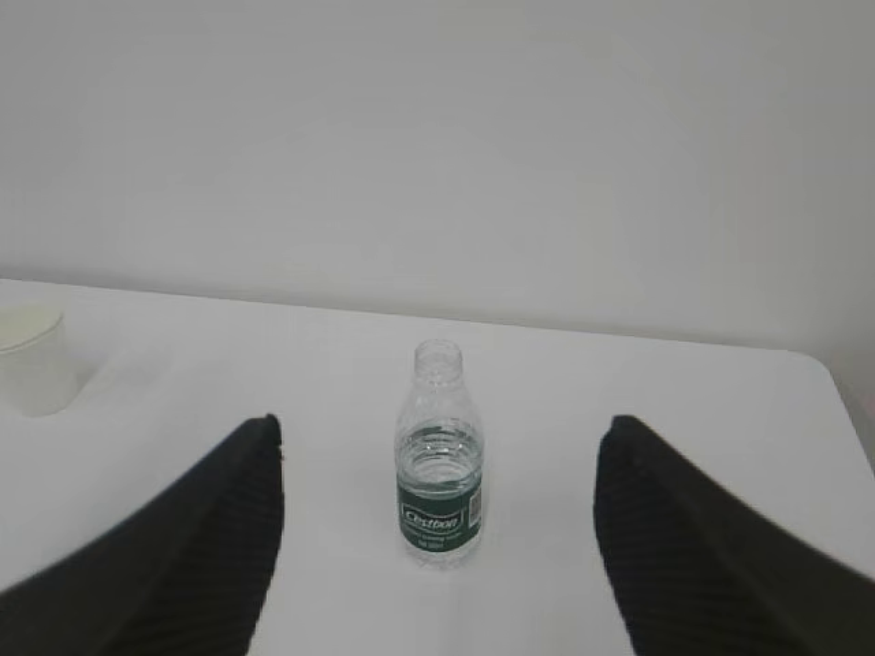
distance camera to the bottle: 16.9 inches.
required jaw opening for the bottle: 2.3 inches.
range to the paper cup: 23.8 inches.
